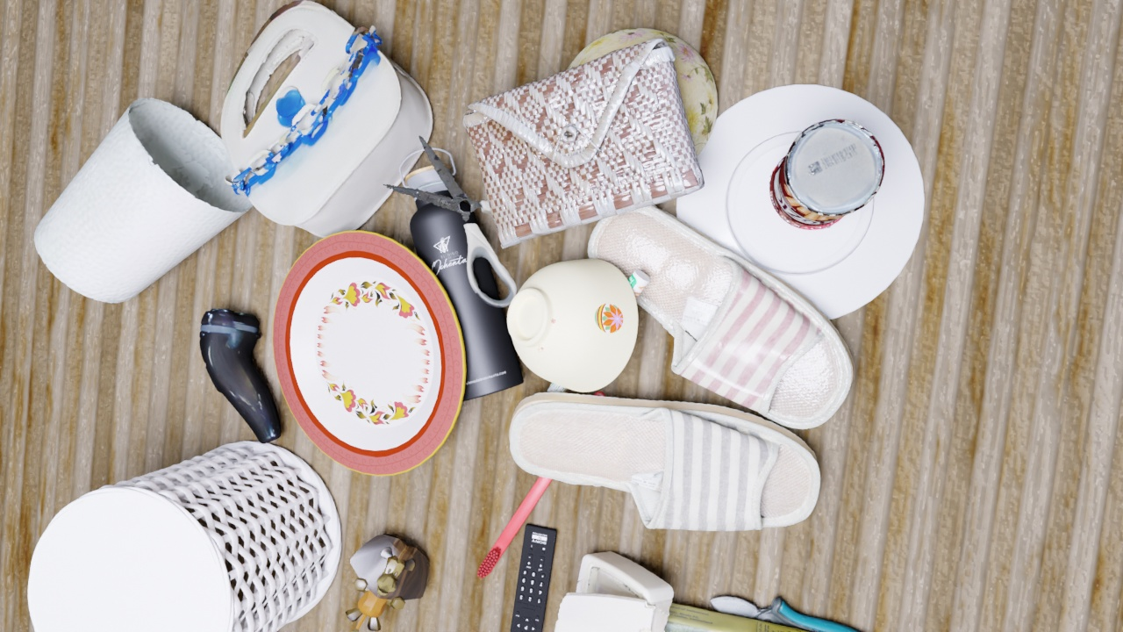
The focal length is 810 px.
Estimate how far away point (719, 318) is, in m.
0.666
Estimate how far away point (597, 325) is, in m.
0.707
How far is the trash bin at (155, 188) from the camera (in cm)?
76.1
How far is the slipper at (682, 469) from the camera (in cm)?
69.7
